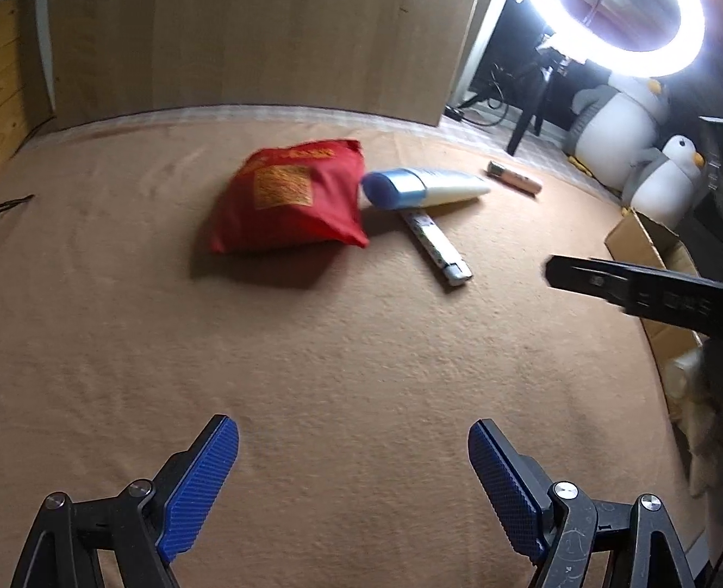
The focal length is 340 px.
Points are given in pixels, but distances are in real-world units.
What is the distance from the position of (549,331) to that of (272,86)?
1.331 feet

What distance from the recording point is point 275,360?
18.6 centimetres

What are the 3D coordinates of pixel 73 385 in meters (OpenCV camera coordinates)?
(-0.177, 0.051, 0.143)

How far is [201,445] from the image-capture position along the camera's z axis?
0.272 ft

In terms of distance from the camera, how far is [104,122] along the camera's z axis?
12.08 inches

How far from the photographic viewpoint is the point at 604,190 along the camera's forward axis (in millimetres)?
489

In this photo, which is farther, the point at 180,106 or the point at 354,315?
the point at 180,106

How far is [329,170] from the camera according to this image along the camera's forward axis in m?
0.221

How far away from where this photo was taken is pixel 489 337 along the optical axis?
0.747 ft

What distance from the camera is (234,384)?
17.2cm

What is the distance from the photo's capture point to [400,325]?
217 millimetres

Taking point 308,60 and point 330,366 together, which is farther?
point 308,60

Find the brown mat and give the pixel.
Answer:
(297, 347)

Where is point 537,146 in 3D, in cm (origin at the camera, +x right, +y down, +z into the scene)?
(31.0, -26.8, 49.6)

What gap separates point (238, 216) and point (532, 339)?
0.231 meters

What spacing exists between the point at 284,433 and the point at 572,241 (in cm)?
36.3

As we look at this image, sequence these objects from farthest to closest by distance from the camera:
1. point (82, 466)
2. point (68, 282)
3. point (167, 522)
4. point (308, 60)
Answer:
point (308, 60), point (68, 282), point (82, 466), point (167, 522)

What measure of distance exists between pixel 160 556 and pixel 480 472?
0.094 meters
